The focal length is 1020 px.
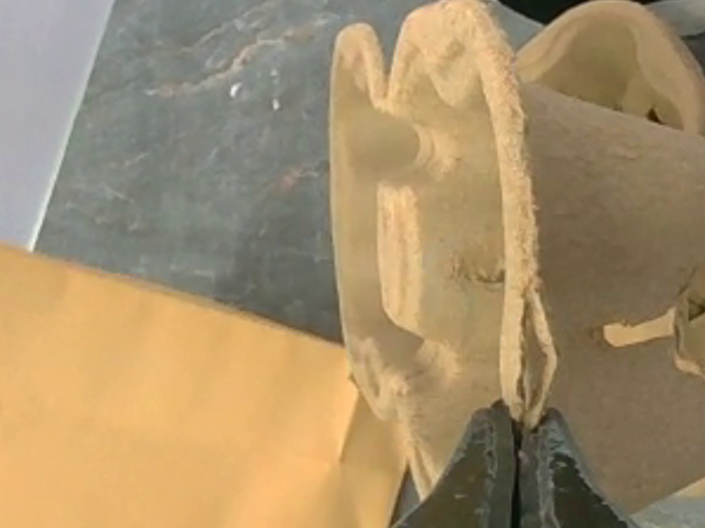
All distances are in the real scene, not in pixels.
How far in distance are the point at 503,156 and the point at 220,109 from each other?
0.61 metres

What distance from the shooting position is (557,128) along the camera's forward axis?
0.509ft

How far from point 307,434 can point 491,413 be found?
367 mm

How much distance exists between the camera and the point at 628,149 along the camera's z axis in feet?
0.54

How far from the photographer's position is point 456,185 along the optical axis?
0.576 ft

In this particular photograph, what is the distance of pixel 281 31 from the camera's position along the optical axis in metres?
0.70

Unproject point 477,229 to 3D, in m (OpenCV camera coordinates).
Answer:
(0.022, -0.006, 0.173)

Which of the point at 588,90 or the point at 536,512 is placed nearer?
the point at 536,512

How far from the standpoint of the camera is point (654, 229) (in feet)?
0.55

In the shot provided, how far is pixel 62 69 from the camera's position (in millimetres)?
930

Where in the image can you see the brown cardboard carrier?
[550, 241]

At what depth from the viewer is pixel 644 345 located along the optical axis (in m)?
0.18

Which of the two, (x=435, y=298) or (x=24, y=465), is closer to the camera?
(x=435, y=298)

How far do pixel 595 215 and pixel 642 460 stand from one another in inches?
1.93

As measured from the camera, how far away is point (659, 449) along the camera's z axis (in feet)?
0.59

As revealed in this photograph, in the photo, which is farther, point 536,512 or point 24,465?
point 24,465

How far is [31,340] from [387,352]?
236 millimetres

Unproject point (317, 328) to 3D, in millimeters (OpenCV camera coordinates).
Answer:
(-18, 39, 618)
